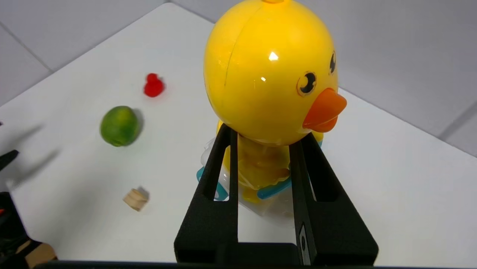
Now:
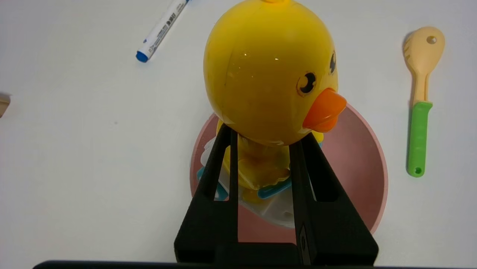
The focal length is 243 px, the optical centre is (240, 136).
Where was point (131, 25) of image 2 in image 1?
hidden
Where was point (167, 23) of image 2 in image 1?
hidden
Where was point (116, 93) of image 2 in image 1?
hidden
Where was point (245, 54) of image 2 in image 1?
moved
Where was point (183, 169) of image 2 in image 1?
out of view
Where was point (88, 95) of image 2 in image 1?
hidden
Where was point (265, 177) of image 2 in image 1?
moved
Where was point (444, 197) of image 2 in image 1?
out of view
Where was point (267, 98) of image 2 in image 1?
moved
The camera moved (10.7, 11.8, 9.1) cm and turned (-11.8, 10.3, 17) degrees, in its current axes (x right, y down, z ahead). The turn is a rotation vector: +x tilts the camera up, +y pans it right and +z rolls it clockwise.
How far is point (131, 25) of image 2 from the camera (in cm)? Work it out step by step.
Same point in image 1: hidden, so can't triangulate
Estimated depth ~ 35.2 cm
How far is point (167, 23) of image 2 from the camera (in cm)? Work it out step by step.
Same point in image 1: hidden, so can't triangulate
Estimated depth ~ 33.4 cm
